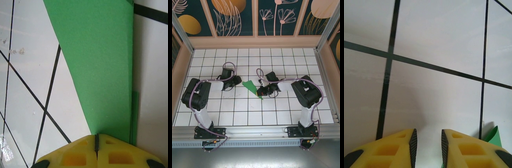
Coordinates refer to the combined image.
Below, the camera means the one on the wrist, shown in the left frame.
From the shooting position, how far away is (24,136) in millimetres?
193

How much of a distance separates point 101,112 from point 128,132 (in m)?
0.02

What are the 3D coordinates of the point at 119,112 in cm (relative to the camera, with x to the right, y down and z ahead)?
(1.8, 1.4, 7.9)

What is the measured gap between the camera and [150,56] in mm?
67

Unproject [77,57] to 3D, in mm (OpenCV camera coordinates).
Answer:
(-4, -16, 94)

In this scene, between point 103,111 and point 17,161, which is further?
point 17,161

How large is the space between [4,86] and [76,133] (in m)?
0.16

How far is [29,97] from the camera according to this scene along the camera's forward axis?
170 millimetres

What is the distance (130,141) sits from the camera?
7.9 centimetres

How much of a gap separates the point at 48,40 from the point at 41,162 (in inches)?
3.67

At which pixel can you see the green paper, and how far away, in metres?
(98, 61), 0.082 metres

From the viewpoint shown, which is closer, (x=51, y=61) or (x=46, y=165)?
(x=46, y=165)

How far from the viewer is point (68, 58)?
0.10m

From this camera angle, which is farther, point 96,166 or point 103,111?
point 103,111

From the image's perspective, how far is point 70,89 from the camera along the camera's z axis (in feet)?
0.37

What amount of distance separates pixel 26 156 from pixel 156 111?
18.4cm

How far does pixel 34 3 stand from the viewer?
0.14 meters

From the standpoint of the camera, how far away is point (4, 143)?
0.27m
